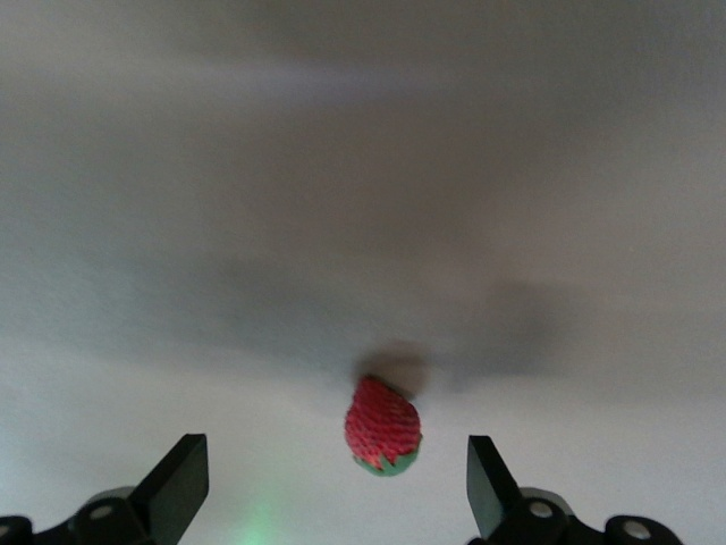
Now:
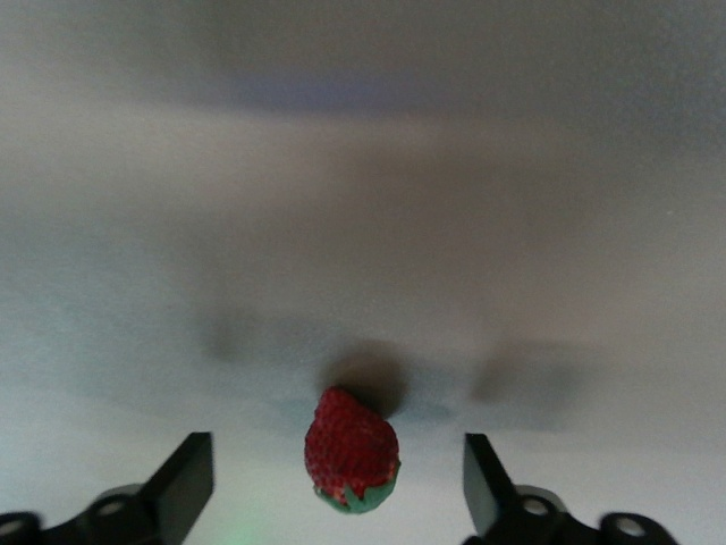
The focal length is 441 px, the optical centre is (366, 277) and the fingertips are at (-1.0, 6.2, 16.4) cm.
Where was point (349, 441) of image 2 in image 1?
[382, 420]
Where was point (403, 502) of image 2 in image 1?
[424, 466]
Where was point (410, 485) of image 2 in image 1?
[430, 452]
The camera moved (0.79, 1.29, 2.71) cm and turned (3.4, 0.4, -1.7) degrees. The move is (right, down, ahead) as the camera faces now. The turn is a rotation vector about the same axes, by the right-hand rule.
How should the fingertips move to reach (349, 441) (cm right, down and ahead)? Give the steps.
Same point in image 1: (382, 420)
Lens distortion: small
With the camera's turn undone = (382, 420) rotated by (-3.4, -0.4, 1.7) degrees = (374, 450)
Parallax in x = 374 - 349 = 25 px
Pixels from centre = 374 - 366 = 8 px
Depth = (focal length × move right - pixels from centre × move ahead) / parallax = (441 × 0.79 - 8 × 2.71) / 25 = (348.39 - 21.68) / 25 = 326.71 / 25 = 13.1 cm
Right of the camera = (x - centre x) × depth / focal length = (349 - 366) × 13.1 / 441 = -0.5 cm
Down from the camera = (y - centre y) × depth / focal length = (441 - 277) × 13.1 / 441 = 4.9 cm
Offset = (right, down, depth) - fingertips = (-0.5, 4.9, 13.1) - (-1.0, 6.2, 16.4) = (0.5, -1.3, -3.3) cm
Between the fingers? maybe
